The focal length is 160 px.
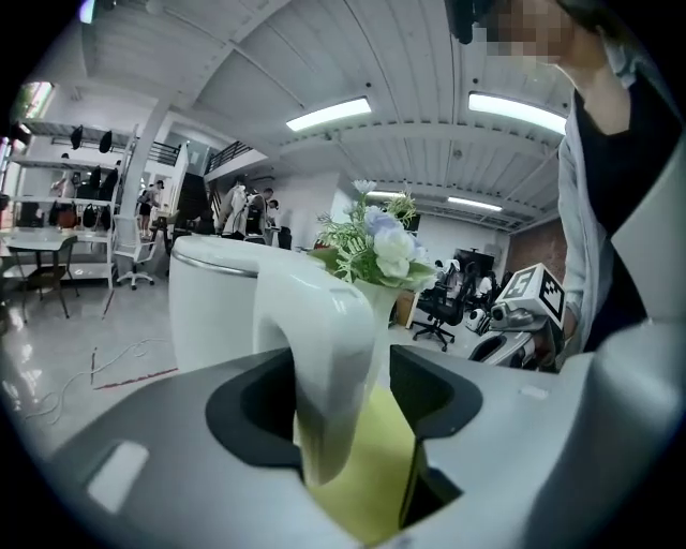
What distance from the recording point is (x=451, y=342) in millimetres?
1863

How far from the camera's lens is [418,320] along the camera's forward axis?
2.34 meters

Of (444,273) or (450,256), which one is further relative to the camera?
(450,256)

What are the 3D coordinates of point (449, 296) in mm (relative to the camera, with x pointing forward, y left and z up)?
(4504, -3303, -769)

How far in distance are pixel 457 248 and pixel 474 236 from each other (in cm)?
68.0

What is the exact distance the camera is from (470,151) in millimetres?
1756

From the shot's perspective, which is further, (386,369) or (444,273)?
(444,273)

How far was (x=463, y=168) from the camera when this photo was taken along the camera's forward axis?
2.24 metres

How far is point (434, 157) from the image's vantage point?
2.25m

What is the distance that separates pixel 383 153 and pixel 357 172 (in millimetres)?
1012

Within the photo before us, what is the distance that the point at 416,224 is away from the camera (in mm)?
4812

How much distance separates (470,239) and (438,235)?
1.00m

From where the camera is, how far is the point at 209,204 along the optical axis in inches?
181.15

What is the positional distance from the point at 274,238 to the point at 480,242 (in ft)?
19.94

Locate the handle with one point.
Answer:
(328, 354)

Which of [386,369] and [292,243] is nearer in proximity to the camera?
[386,369]

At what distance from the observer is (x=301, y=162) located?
131.62 inches

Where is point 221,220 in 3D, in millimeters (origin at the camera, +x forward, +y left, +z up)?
(1526, 1395, 588)
